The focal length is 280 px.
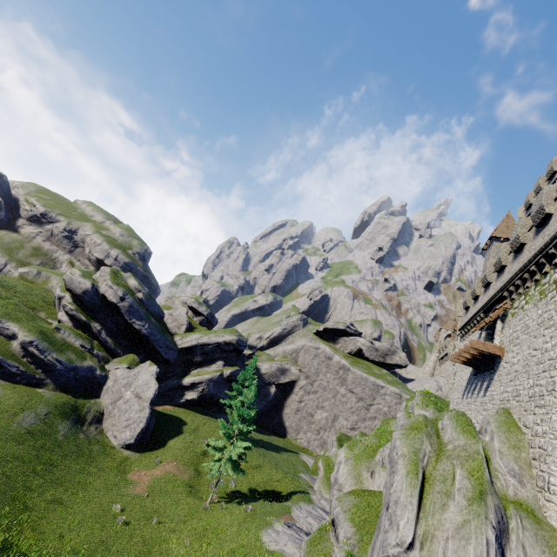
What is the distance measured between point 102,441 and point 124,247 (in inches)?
1761

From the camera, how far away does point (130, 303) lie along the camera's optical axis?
38.3 meters

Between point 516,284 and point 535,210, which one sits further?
point 516,284

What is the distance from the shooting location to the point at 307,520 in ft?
75.4

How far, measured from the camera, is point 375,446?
24.5m

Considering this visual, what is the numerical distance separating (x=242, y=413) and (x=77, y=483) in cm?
1433

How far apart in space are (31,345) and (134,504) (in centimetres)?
1984

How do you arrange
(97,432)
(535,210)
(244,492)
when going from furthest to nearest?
(97,432) > (244,492) > (535,210)

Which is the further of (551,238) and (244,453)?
(244,453)

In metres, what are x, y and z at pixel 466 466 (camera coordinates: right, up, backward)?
(7.16, -7.12, -10.58)

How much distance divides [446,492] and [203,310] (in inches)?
1884

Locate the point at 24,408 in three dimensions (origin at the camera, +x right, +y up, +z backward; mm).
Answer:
(-23428, -12015, -25719)

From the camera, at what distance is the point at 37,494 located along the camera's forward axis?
66.9 feet

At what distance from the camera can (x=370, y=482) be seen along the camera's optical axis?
20.9m

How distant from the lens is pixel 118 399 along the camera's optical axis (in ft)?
109

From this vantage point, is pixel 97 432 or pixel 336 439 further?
pixel 336 439

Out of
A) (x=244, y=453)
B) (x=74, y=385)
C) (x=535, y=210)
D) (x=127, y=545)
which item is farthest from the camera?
(x=74, y=385)

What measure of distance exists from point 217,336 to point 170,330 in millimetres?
8445

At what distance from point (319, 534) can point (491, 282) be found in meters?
21.9

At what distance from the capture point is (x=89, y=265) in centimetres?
5912

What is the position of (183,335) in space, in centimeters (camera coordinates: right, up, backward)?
(-1537, -919, -4491)

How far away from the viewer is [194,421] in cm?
3797

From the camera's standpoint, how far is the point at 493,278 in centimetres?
2195
